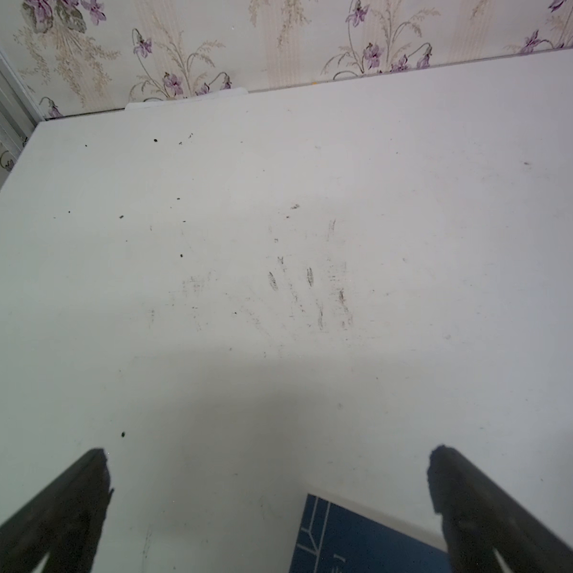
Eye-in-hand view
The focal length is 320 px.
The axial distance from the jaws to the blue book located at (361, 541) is 11 mm.
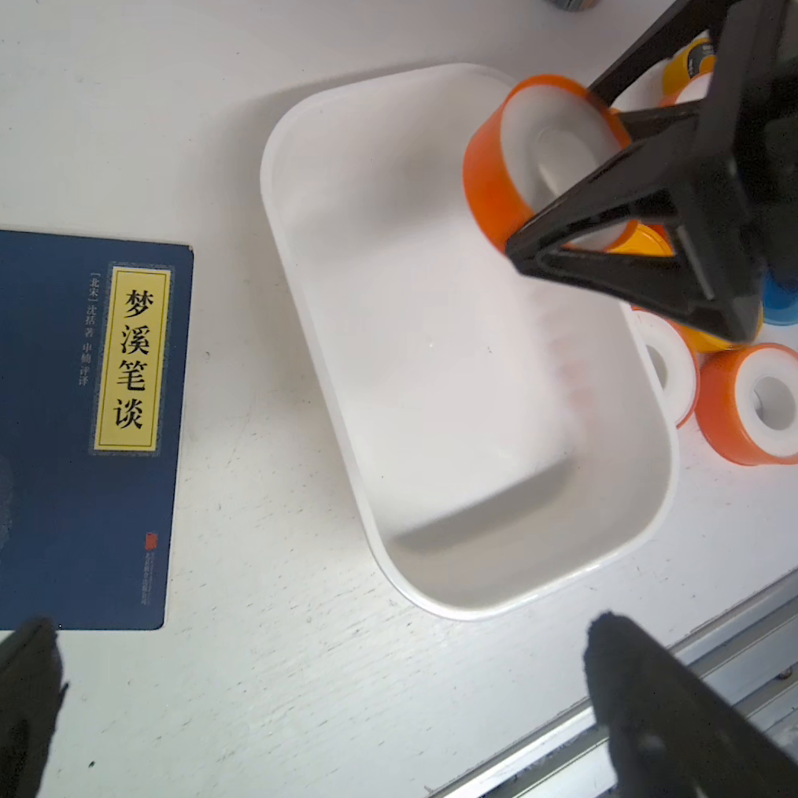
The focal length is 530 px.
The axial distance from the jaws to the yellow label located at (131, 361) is 181 mm.
